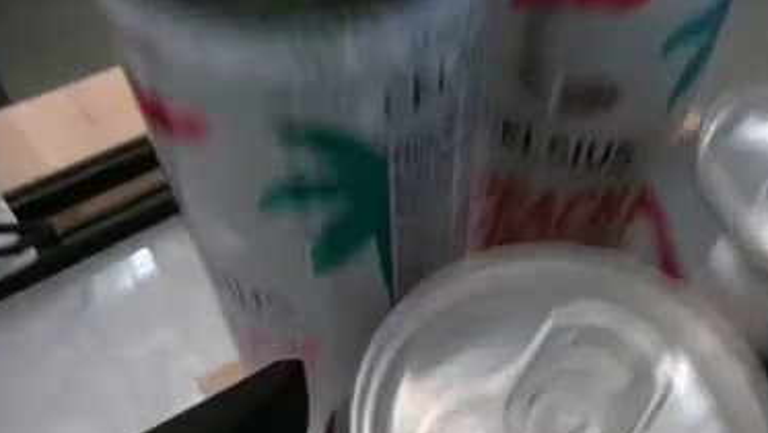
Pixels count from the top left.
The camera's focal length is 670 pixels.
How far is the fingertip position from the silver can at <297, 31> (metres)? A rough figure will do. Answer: 0.06 metres.
